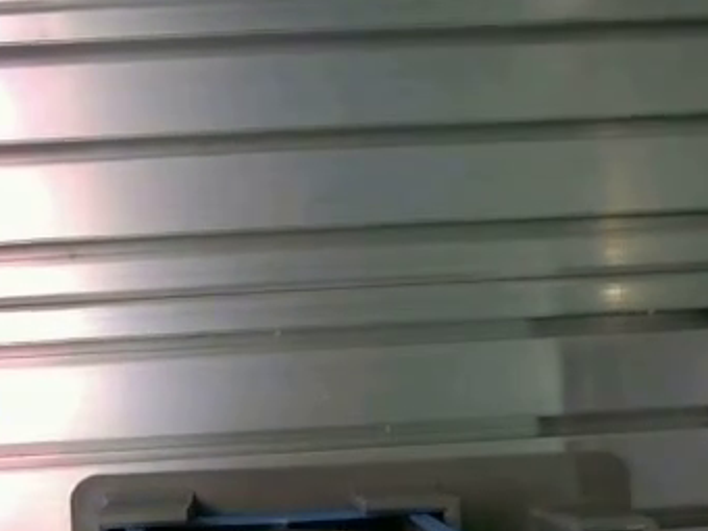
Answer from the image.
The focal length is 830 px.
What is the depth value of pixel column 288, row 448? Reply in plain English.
318mm from the camera.
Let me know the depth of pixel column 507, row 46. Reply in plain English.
Estimated at 353mm.
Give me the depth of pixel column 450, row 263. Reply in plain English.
Its depth is about 337mm.
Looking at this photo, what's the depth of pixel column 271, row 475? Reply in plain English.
Around 311mm.
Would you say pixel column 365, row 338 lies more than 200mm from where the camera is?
yep
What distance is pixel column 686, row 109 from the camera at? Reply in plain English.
The camera is 359mm from pixel column 686, row 109.
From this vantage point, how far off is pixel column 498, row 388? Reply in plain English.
Close to 332mm.
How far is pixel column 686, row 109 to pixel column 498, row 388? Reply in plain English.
About 138mm, straight-line.
